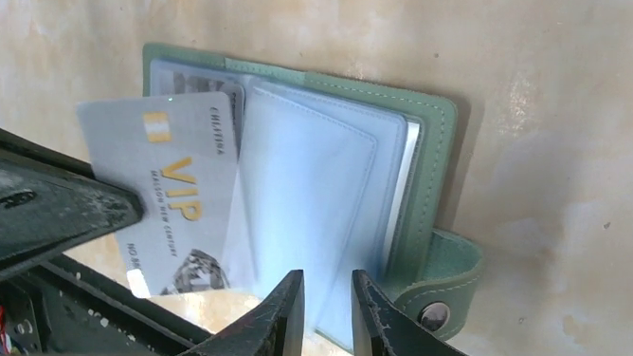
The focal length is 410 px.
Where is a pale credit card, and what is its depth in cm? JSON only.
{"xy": [161, 139], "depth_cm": 15.8}
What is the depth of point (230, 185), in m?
0.172
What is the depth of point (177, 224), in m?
0.171
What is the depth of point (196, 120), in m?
0.160
